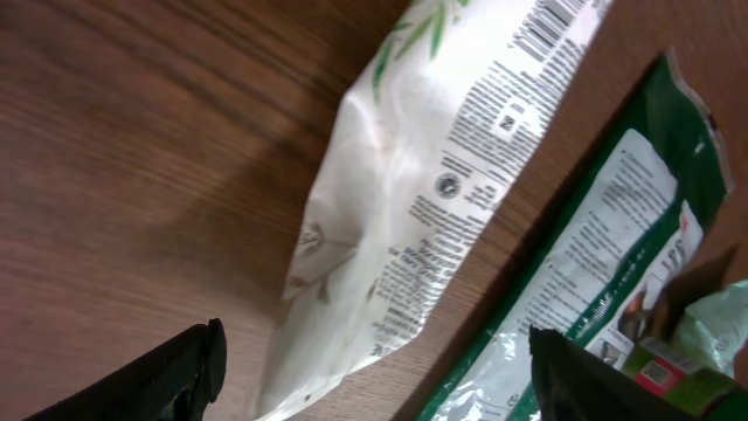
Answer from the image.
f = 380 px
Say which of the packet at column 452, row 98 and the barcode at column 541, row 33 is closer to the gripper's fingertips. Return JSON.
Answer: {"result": "packet"}
